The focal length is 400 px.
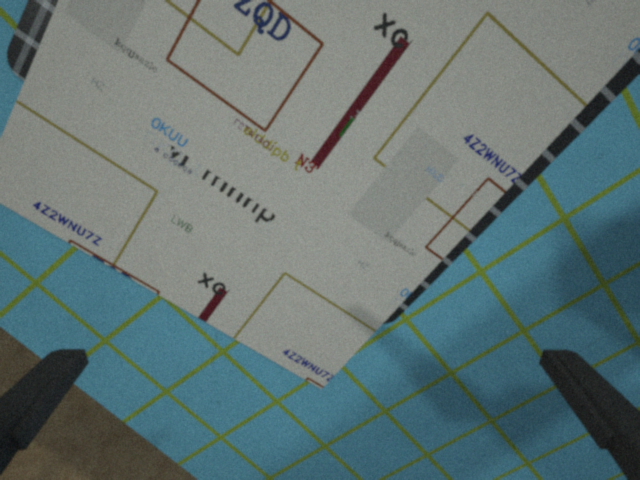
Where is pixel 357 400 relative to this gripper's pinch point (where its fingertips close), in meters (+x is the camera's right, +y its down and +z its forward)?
(0.024, 0.073, 0.156)

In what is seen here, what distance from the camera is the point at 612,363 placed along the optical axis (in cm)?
23.7

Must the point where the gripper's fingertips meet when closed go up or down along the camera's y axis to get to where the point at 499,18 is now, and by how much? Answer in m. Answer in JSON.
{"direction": "up", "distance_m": 0.120}

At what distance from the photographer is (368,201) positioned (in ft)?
0.655

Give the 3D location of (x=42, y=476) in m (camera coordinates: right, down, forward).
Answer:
(-0.312, 0.266, 0.451)

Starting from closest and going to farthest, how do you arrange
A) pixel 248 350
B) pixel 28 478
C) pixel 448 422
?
pixel 248 350, pixel 448 422, pixel 28 478

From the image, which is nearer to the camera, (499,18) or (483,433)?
(499,18)

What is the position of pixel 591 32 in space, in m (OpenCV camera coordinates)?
(0.116, -0.088, 0.171)

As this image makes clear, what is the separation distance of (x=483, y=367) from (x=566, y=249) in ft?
0.272

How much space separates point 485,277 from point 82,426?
1.795 ft

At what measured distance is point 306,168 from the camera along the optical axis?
0.635ft

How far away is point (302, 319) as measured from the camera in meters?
0.226

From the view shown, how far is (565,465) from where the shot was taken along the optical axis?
0.269 meters

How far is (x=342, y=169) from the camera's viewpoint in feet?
0.635

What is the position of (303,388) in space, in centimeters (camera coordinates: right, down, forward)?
(-1.0, 9.1, 24.5)

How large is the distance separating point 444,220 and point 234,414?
0.175 m

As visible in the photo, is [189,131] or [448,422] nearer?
[189,131]

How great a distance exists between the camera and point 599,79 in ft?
0.584

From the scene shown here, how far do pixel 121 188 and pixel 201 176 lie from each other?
0.041 m

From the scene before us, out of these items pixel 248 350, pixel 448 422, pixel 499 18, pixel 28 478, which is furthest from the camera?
pixel 28 478

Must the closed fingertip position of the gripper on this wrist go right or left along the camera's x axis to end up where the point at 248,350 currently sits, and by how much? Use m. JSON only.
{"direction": "left", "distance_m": 0.041}

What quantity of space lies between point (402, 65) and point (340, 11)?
1.36 inches

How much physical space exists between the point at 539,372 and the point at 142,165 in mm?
250

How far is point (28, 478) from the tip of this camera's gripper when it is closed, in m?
0.525

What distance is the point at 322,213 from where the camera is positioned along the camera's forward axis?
20.2 cm

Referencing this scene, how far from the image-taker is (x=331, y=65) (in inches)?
6.94
